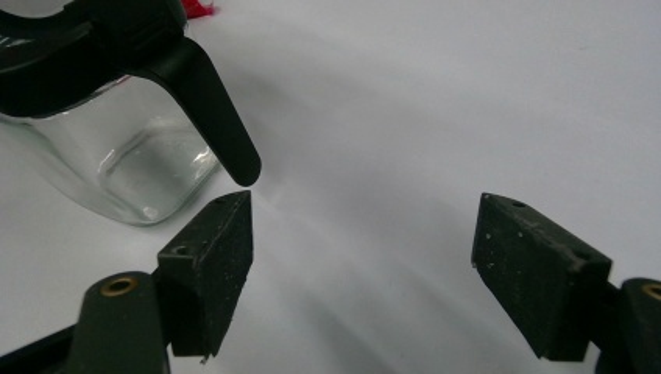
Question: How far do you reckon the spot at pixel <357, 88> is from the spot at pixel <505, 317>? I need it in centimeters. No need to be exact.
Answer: 14

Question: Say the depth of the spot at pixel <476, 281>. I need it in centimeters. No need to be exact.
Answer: 12

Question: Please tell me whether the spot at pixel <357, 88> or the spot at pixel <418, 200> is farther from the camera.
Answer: spot at pixel <357, 88>

